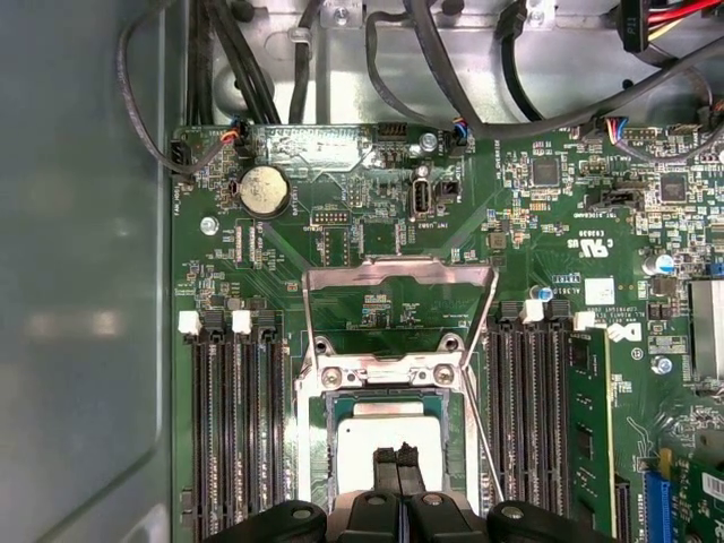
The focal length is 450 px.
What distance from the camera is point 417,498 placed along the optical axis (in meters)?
0.107

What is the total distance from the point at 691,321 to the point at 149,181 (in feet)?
0.781

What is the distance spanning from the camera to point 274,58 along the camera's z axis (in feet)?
0.700

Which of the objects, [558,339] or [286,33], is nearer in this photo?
[558,339]

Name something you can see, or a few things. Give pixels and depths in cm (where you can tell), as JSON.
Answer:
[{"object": "coin battery", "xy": [263, 190], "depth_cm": 18.7}, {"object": "cpu cover", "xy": [402, 270]}, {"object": "green memory card", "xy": [588, 420], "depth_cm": 17.2}]

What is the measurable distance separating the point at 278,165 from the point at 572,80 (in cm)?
14.6

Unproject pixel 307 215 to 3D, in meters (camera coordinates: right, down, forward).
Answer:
(-0.023, -0.027, 0.193)

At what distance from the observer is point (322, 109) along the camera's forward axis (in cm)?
21.0

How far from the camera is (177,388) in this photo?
0.608 ft

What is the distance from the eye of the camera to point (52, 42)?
0.120 m

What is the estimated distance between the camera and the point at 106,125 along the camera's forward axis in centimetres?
14.7

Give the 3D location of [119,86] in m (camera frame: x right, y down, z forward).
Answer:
(-0.084, -0.067, 0.154)

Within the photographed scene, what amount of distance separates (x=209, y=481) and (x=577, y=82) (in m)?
0.246

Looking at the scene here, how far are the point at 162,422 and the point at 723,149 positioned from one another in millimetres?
271

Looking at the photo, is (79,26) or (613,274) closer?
(79,26)

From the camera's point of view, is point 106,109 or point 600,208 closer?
point 106,109

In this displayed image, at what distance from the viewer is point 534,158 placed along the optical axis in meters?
0.197

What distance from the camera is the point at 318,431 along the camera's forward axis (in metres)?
0.187
